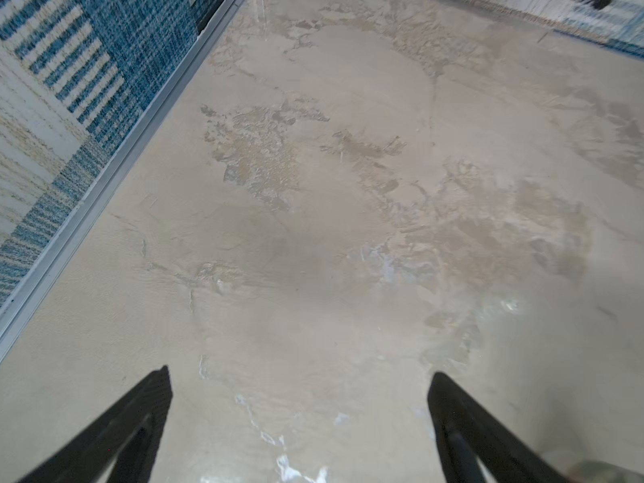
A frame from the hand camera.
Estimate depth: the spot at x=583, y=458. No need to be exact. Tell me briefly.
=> The depth is 21cm.
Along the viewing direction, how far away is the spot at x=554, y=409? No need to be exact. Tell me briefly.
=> Roughly 22cm.
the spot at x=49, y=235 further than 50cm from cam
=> No.
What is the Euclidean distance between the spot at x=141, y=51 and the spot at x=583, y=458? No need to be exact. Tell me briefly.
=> Straight line: 52cm.
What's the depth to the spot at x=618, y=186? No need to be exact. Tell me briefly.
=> It's about 29cm away.
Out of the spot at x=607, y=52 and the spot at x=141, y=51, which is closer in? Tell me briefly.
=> It looks like the spot at x=141, y=51 is nearer.
